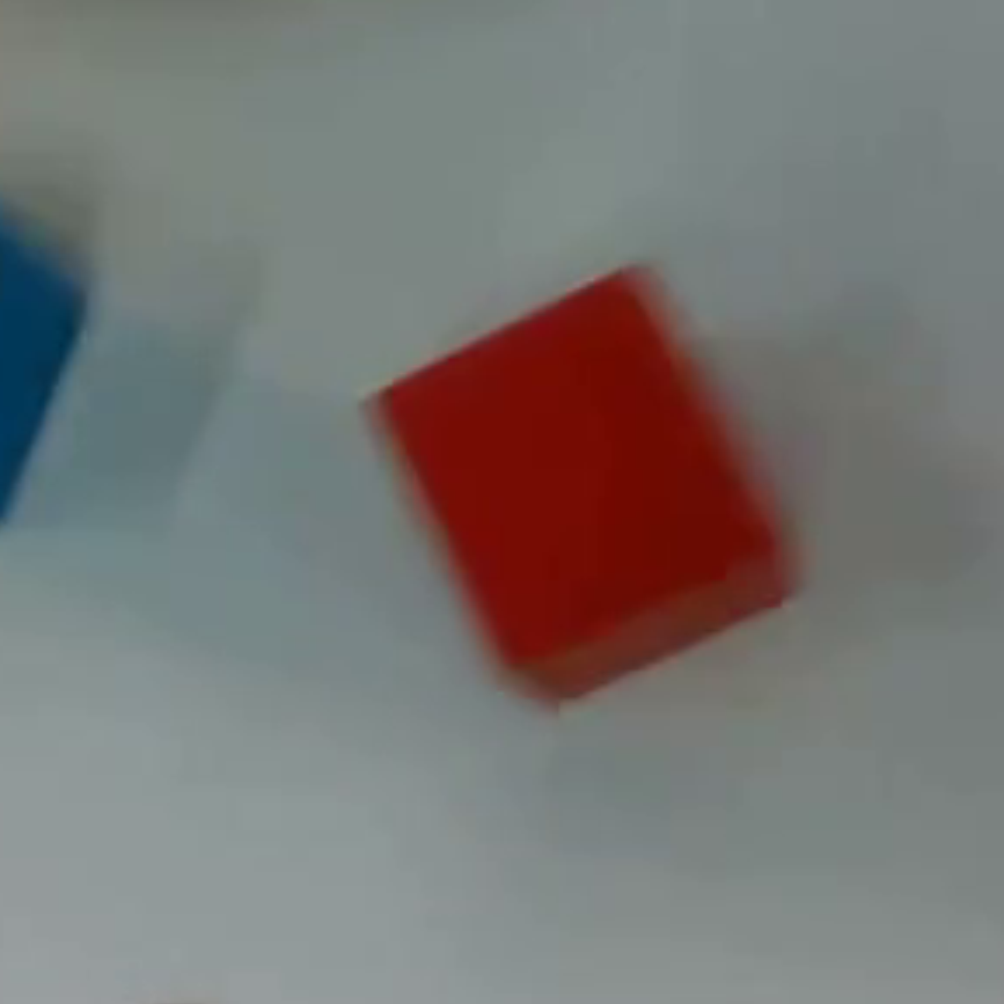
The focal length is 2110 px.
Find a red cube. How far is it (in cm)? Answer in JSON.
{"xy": [595, 505], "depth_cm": 31.4}
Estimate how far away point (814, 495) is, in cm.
35.7
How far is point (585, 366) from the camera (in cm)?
31.9
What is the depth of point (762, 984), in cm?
34.4
